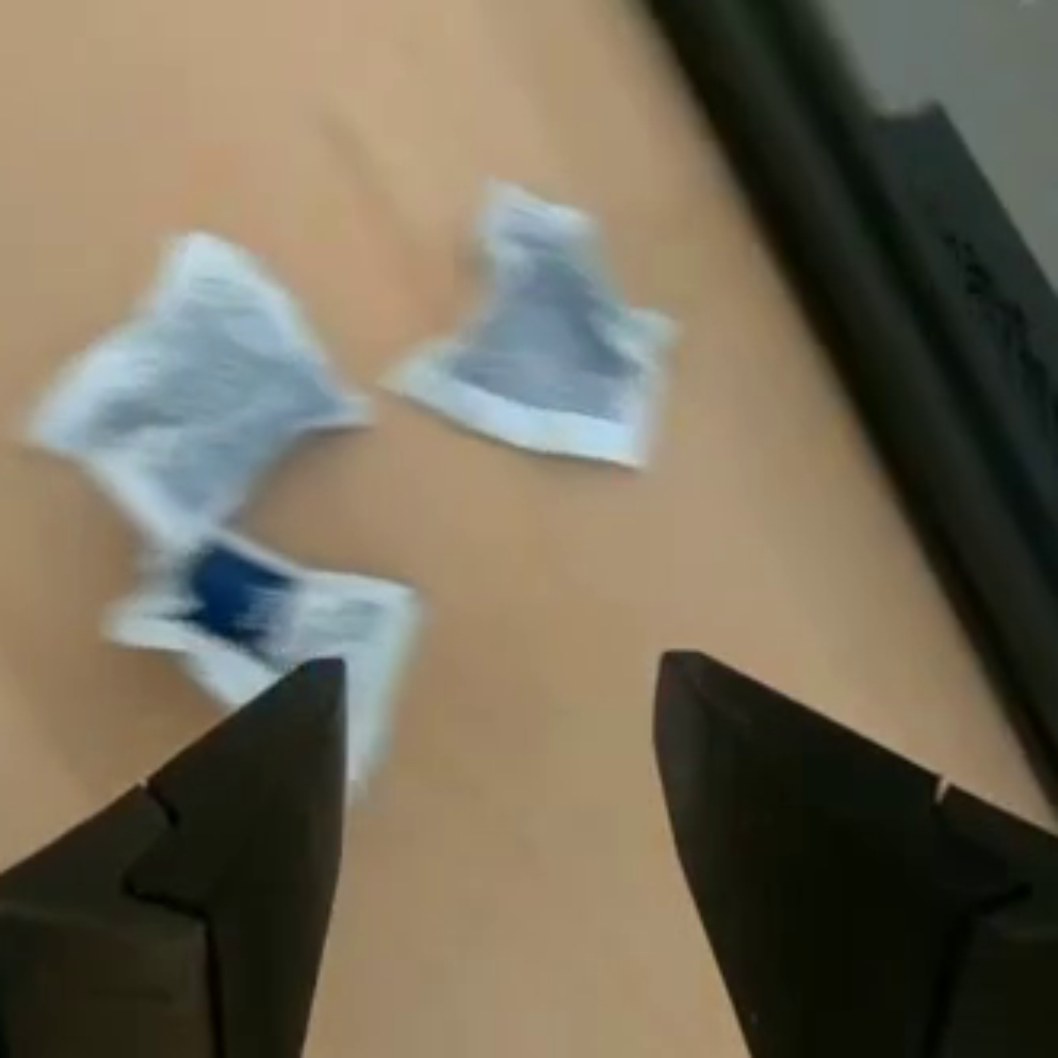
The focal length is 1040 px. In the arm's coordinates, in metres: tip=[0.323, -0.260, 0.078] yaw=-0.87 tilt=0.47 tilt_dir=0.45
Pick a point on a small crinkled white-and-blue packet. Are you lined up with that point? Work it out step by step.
Small crinkled white-and-blue packet: at (247, 612)
Where the gripper would land: (399, 663)
Error right in the image ≈ -0.027 m
Error up in the image ≈ 0.008 m
Image right, in the arm's axes = (cos(yaw), sin(yaw)) = (cos(-0.87), sin(-0.87)) = (0.645, -0.764)
Image up, in the arm's axes = (-sin(yaw), cos(yaw)) = (0.764, 0.645)
Move = error right × image right + error up × image up = -0.027 × (0.645, -0.764) + 0.008 × (0.764, 0.645) = (-0.011, 0.026) m
Target = tip + move = (0.323, -0.260) + (-0.011, 0.026) = (0.312, -0.234) m
Length of the move = √((-0.011)² + 0.026²) = 0.028 m
Lined up (within 0.02 m)? 0.028 ≥ 0.02, so no
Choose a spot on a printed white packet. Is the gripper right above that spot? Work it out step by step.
Printed white packet: at (177, 410)
Where the gripper would land: (399, 663)
Error right in the image ≈ -0.038 m
Error up in the image ≈ 0.041 m
Image right, in the arm's axes = (cos(yaw), sin(yaw)) = (cos(-0.87), sin(-0.87)) = (0.645, -0.764)
Image up, in the arm's axes = (-sin(yaw), cos(yaw)) = (0.764, 0.645)
Move = error right × image right + error up × image up = -0.038 × (0.645, -0.764) + 0.041 × (0.764, 0.645) = (0.007, 0.055) m
Target = tip + move = (0.323, -0.260) + (0.007, 0.055) = (0.330, -0.205) m
Length of the move = √(0.007² + 0.055²) = 0.055 m
Lined up (within 0.02 m)? 0.055 ≥ 0.02, so no
